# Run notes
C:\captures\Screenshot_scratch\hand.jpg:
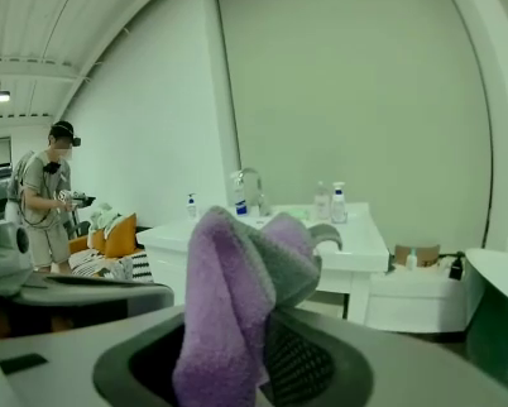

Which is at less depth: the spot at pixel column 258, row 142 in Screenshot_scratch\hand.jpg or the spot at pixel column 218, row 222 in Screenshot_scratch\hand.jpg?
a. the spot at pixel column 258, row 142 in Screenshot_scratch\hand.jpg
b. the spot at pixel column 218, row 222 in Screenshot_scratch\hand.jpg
b.

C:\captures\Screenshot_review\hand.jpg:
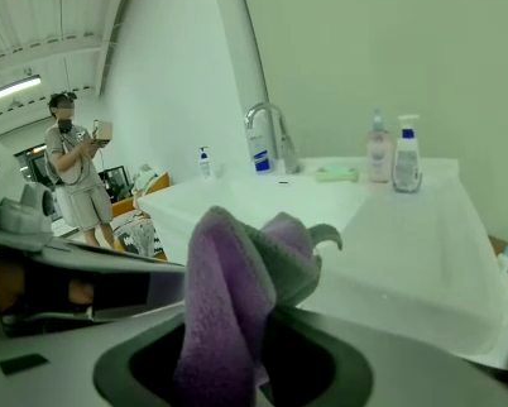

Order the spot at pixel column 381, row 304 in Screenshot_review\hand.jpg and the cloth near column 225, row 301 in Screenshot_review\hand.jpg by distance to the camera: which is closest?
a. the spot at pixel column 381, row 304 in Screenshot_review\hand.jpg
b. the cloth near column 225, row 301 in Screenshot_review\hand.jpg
b.

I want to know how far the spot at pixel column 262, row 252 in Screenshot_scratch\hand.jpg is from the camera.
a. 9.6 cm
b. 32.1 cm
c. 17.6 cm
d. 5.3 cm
a.

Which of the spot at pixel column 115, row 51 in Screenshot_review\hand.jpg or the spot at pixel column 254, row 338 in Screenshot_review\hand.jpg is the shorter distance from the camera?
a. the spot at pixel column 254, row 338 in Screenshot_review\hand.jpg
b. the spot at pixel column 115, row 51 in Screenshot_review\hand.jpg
a.

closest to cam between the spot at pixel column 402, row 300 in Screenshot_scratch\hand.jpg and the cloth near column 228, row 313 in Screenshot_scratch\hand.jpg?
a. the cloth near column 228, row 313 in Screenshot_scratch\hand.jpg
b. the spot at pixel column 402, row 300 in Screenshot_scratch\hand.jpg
a.

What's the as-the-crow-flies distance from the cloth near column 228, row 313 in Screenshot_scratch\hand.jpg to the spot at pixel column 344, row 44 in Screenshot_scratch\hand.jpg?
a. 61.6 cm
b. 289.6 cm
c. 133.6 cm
c.

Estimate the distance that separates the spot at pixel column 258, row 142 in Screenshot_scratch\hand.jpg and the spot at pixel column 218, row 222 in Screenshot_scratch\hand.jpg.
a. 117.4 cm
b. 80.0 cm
a.

